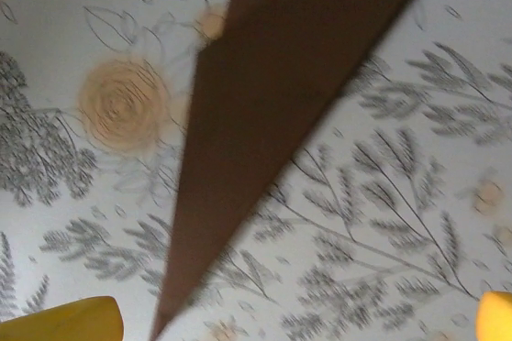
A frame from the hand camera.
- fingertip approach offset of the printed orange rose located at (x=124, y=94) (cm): 8.7
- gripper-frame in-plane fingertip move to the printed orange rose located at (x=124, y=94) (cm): left by 7.5 and up by 3.8
